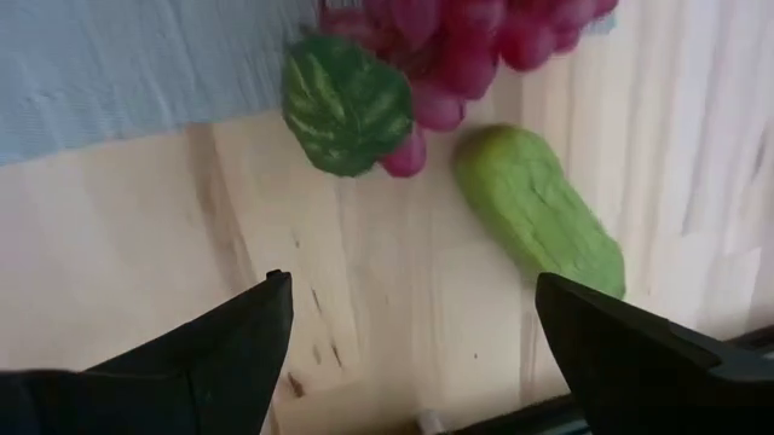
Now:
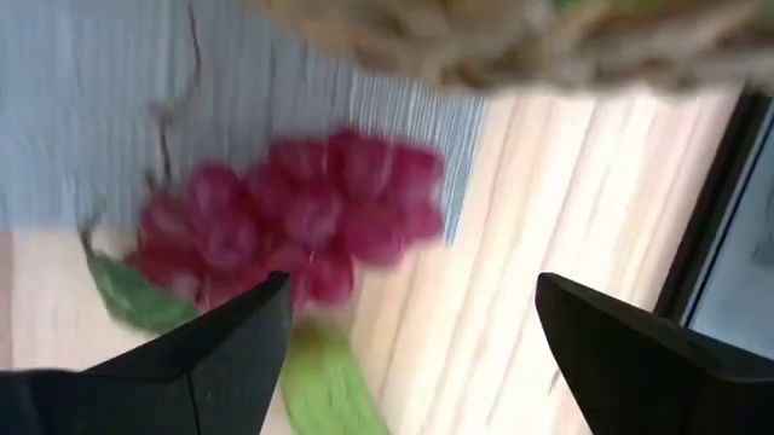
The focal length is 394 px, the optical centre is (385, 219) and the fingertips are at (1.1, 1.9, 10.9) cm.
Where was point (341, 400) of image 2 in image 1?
[543, 181]
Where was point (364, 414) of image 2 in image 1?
[565, 191]
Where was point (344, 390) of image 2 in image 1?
[543, 172]
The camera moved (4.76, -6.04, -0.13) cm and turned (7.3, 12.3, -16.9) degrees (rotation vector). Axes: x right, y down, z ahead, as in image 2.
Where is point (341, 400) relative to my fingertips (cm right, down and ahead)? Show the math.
In image 1: (543, 181)
Lens distortion: small
Corrected for the turn = (543, 181) rotated by (-7.3, -12.3, 16.9) degrees = (449, 264)
Parallax in y = 264 - 400 = -136 px
Pixels from centre = 264 - 219 = 45 px
Depth = (focal length * move down - pixels from centre * move ahead) / parallax = (394 * (-6.04) - 45 * (-0.13)) / (-136) = (-2379.76 - (-5.85)) / (-136) = -2373.91 / (-136) = 17.5 cm
Right of the camera = (x - centre x) * depth / focal length = (341 - 385) * 17.5 / 394 = -2.0 cm
Down from the camera = (y - centre y) * depth / focal length = (400 - 219) * 17.5 / 394 = 8.0 cm
From the fingertips = (right, down, depth) - fingertips = (-2.0, 8.0, 17.5) - (1.1, 1.9, 10.9) = (-3.1, 6.1, 6.6) cm
Between the fingers? no
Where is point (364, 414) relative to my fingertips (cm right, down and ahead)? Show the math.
In image 1: (565, 191)
Lens distortion: small
Corrected for the turn = (565, 191) rotated by (-7.3, -12.3, 16.9) degrees = (466, 279)
Parallax in y = 279 - 414 = -135 px
Pixels from centre = 279 - 219 = 60 px
Depth = (focal length * move down - pixels from centre * move ahead) / parallax = (394 * (-6.04) - 60 * (-0.13)) / (-135) = (-2379.76 - (-7.8)) / (-135) = -2371.96 / (-135) = 17.6 cm
Right of the camera = (x - centre x) * depth / focal length = (364 - 385) * 17.6 / 394 = -0.9 cm
Down from the camera = (y - centre y) * depth / focal length = (414 - 219) * 17.6 / 394 = 8.7 cm
From the fingertips = (right, down, depth) - fingertips = (-0.9, 8.7, 17.6) - (1.1, 1.9, 10.9) = (-2.0, 6.8, 6.7) cm
Between the fingers? no
